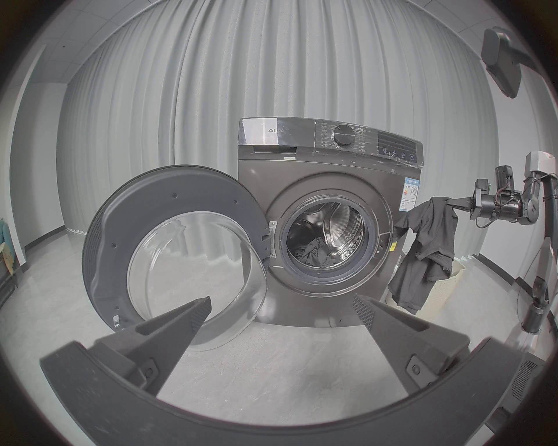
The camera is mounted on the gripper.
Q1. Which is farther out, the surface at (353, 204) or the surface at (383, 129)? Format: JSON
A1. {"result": "surface at (383, 129)"}

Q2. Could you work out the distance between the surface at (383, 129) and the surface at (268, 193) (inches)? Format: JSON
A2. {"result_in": 37.0}

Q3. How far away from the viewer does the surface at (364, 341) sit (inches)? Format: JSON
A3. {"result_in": 21.1}

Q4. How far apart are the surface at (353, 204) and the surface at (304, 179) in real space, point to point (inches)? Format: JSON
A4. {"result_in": 6.7}

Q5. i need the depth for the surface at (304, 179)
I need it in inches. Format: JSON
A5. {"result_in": 16.7}

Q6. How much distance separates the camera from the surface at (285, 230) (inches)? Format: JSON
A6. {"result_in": 18.8}

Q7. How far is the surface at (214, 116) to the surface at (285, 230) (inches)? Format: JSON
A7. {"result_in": 36.1}

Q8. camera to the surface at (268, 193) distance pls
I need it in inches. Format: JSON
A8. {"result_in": 17.4}

